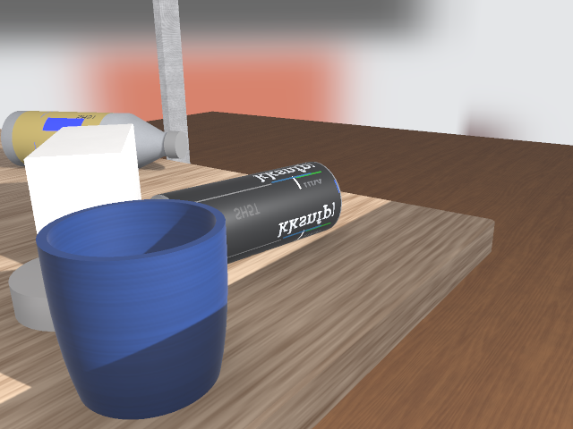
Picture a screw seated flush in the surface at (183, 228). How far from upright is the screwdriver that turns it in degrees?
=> 89
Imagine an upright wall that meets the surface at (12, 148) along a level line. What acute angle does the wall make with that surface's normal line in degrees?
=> 80
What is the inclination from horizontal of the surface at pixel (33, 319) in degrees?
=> 90
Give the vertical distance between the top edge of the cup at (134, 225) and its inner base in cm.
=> 6
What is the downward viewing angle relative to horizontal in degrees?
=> 18
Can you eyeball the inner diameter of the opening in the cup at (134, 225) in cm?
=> 6
